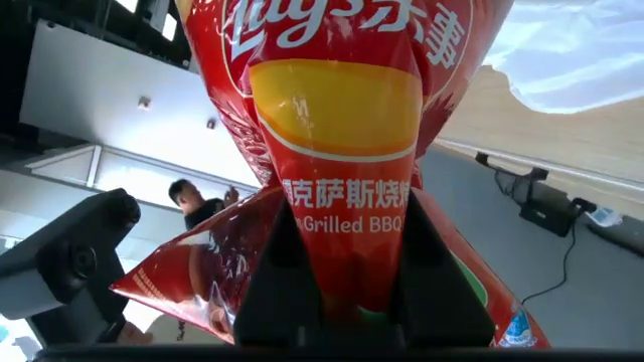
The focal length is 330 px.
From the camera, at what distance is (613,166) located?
25.6 cm

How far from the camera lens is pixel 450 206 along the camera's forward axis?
1754 mm

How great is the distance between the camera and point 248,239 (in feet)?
0.350

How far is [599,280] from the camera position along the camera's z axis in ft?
3.333

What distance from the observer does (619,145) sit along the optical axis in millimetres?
256

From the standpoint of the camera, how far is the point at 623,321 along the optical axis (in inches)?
36.83

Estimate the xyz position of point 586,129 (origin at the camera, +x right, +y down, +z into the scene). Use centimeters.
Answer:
(23.0, -4.2, 28.3)

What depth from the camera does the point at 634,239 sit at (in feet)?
3.148

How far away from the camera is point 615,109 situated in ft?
0.863

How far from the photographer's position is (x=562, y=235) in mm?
1152

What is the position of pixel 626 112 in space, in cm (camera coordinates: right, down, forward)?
(23.9, -5.2, 25.6)
